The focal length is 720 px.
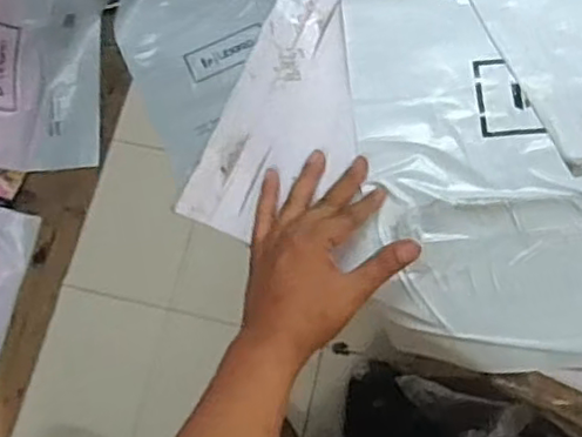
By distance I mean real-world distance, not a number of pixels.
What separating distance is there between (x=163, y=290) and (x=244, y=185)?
0.889 metres

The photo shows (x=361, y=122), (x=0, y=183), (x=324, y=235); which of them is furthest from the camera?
(x=0, y=183)

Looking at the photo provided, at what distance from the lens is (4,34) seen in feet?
4.883

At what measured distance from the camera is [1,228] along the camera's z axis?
1507 millimetres

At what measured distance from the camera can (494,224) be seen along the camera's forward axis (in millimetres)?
599

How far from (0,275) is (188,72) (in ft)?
1.842

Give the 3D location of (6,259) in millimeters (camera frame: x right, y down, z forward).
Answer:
(-564, 73, 1501)

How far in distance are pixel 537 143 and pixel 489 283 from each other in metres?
0.128

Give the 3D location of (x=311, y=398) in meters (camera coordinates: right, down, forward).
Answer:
(0.041, 0.330, 1.412)

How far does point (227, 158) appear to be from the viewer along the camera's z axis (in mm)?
645

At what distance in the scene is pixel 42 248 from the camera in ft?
4.976

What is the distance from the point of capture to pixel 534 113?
616mm

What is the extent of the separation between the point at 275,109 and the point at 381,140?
100 mm

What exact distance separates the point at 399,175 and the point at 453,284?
101 mm

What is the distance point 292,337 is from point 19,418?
1.081m

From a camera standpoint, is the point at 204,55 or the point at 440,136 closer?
the point at 440,136

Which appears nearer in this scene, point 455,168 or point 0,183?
point 455,168

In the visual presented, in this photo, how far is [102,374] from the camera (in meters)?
1.473

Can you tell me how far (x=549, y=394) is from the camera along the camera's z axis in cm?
58.7

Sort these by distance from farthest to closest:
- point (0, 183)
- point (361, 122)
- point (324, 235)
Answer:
point (0, 183)
point (361, 122)
point (324, 235)

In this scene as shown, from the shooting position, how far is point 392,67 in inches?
25.16

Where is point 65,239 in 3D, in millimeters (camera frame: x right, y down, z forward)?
(-458, 35, 1524)
